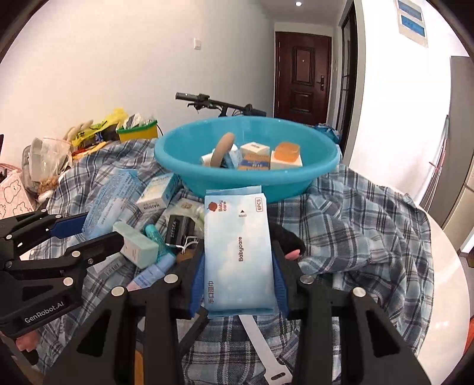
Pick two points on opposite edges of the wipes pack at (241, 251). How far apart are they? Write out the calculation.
Real size ~ 3.9 cm
Opposite edges: (205, 255), (270, 249)
Size in pixels = sqrt((270 - 205)**2 + (255 - 249)**2) = 65 px
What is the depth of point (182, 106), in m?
1.136
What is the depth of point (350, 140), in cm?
135.0
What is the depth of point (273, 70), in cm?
307.3
